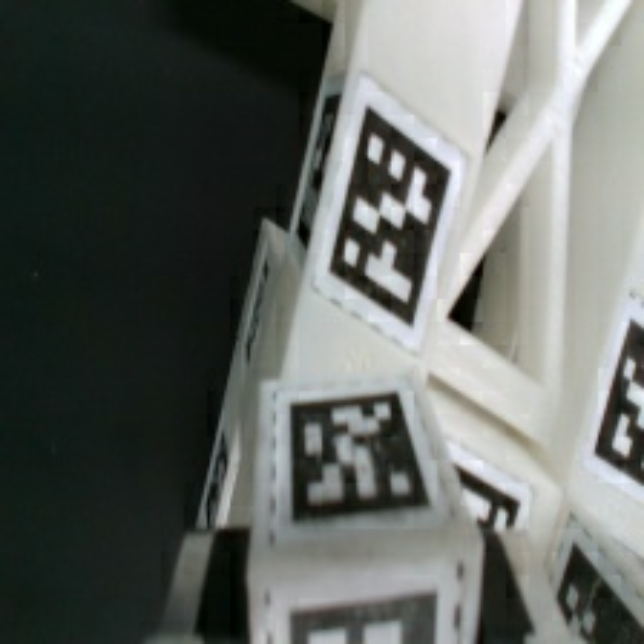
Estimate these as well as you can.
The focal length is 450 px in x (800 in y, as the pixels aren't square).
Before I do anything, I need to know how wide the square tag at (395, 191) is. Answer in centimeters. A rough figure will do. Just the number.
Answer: 3
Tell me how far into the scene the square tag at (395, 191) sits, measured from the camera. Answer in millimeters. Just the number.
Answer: 99
